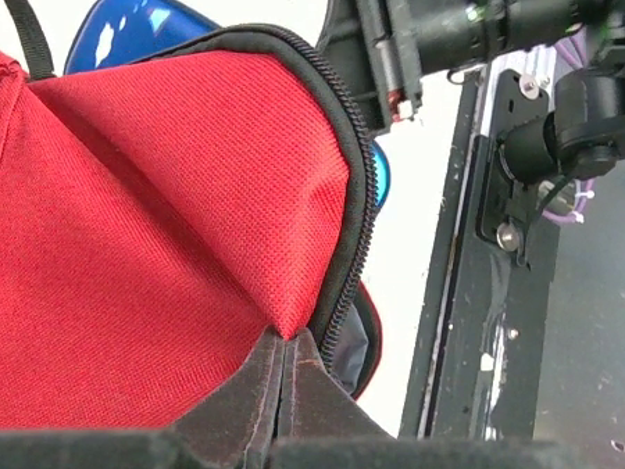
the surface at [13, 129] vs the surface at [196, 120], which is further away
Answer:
The farther one is the surface at [13, 129].
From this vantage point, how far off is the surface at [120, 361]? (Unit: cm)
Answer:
Roughly 21.5 centimeters from the viewpoint.
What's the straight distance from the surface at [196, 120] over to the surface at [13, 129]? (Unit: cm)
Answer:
My estimate is 14.9 centimeters.
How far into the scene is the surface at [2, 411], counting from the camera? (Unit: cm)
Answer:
It's 23.2 centimeters away.
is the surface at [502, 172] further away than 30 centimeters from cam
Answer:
Yes.
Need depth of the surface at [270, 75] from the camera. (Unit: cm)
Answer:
Estimated at 17.2 centimeters.
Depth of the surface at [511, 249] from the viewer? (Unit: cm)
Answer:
Its depth is about 55.3 centimeters.
